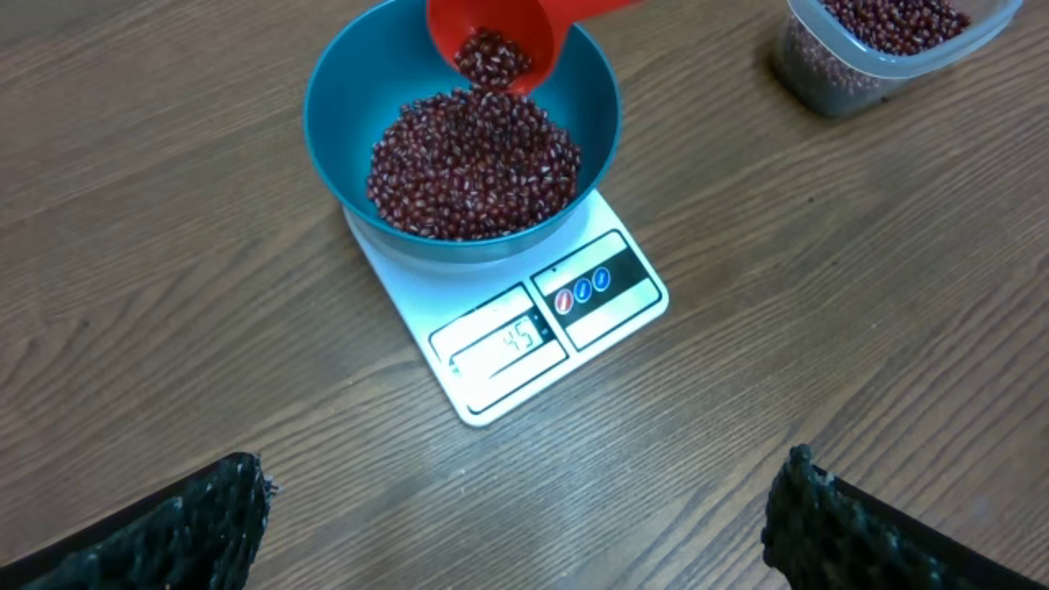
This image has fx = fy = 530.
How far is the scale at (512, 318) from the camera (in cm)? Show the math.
True size ≈ 15.1 cm
Edges: (407, 324), (608, 207)
Size in pixels = √((608 - 407)² + (324 - 207)²) = 233 px
Distance from the camera = focal length × true size / size in pixels = 530 × 15.1 / 233 = 34.3 cm
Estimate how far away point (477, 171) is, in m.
0.32
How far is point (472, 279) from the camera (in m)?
0.33
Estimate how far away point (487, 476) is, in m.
0.31
